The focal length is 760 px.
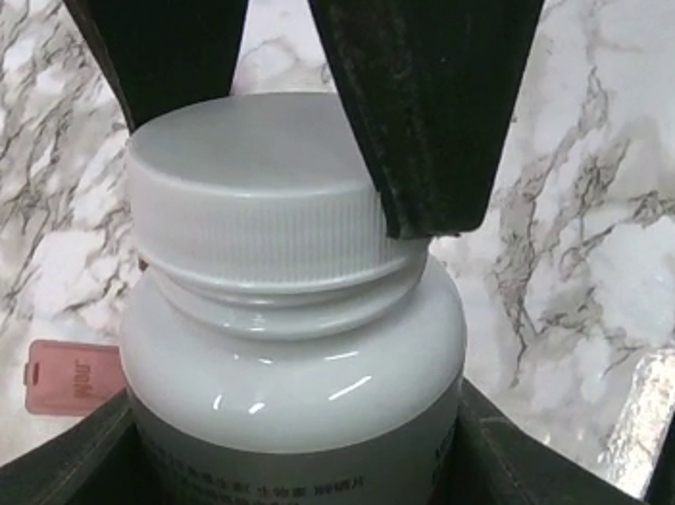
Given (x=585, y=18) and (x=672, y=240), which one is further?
(x=585, y=18)

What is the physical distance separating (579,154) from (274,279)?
11.18 inches

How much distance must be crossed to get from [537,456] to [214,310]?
46 millimetres

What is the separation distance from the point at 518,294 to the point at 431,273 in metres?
0.22

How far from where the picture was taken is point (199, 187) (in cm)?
8.1

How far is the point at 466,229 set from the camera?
3.47 inches

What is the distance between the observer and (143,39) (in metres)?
0.10

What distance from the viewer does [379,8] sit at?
6.5 centimetres

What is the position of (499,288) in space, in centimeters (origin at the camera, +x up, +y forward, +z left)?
(-1.6, 31.4, -6.7)

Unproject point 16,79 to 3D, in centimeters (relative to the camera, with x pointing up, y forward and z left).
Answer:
(8.5, 37.7, 15.9)

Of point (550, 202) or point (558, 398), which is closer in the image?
point (558, 398)

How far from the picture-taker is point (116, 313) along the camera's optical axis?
322 millimetres

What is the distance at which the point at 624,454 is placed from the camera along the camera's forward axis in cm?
28.3

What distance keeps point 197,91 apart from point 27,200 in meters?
0.27

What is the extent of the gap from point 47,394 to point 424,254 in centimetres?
21.2

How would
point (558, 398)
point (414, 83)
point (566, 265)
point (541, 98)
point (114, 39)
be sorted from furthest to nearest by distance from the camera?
point (541, 98) > point (566, 265) > point (558, 398) > point (114, 39) > point (414, 83)

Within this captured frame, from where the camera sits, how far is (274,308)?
0.284 feet

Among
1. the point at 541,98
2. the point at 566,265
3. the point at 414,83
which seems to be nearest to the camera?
the point at 414,83

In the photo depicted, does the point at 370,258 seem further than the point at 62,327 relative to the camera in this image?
No

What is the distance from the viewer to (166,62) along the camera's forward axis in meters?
0.10

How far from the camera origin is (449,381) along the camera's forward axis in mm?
101

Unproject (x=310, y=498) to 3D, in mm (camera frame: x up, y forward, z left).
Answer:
(-32, 96, 3)

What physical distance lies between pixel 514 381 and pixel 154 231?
23.7 centimetres
